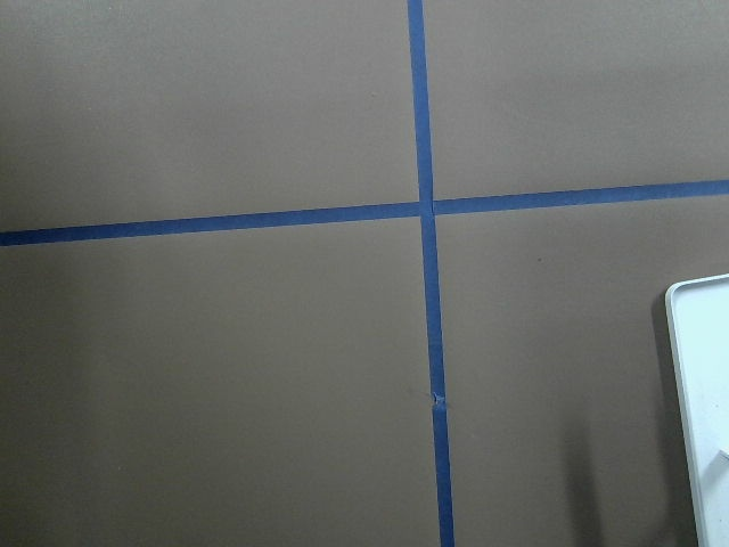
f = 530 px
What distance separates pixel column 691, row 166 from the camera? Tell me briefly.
Along the camera's viewing axis, pixel column 691, row 166 is 348 mm out.
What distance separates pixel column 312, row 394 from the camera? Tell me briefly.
Along the camera's viewing axis, pixel column 312, row 394 is 374 mm out.
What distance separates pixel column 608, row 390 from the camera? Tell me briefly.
Along the camera's viewing axis, pixel column 608, row 390 is 361 mm out.
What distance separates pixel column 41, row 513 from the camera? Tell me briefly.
Along the camera's viewing axis, pixel column 41, row 513 is 391 mm out.
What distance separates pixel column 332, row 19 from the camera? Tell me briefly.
Along the camera's viewing axis, pixel column 332, row 19 is 356 mm out.
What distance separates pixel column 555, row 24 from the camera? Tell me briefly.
Along the camera's viewing axis, pixel column 555, row 24 is 347 mm out.
